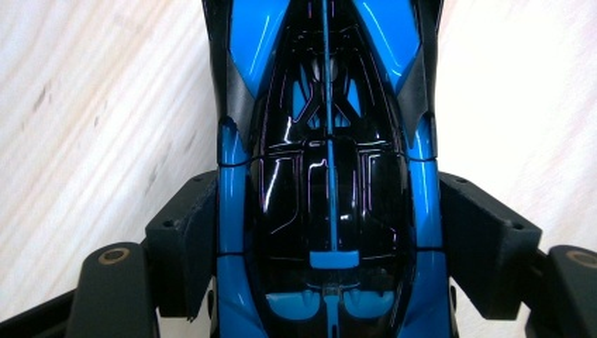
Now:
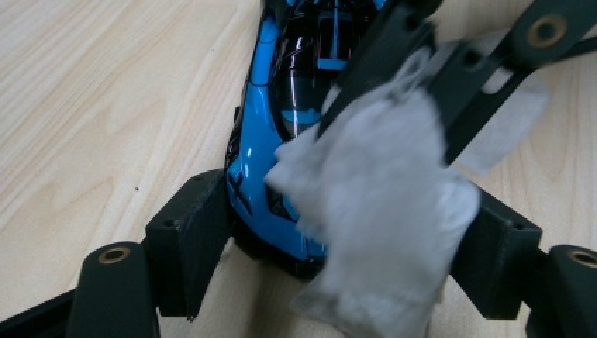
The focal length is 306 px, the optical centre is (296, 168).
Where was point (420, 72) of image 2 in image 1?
out of view
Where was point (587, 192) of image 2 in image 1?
out of view
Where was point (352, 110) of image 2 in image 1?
out of view
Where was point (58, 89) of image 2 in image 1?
out of view
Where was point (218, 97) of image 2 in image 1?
out of view
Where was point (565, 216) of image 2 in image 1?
out of view
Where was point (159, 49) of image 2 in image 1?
out of view
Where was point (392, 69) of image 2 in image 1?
out of view
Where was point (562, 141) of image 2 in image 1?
out of view
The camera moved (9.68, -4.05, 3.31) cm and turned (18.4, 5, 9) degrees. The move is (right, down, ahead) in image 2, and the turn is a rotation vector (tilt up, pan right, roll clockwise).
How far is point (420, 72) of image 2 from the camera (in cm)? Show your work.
In image 1: out of view, so can't triangulate
Depth: about 5.8 cm
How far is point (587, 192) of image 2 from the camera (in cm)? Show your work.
In image 1: out of view, so can't triangulate
Depth: about 11.7 cm
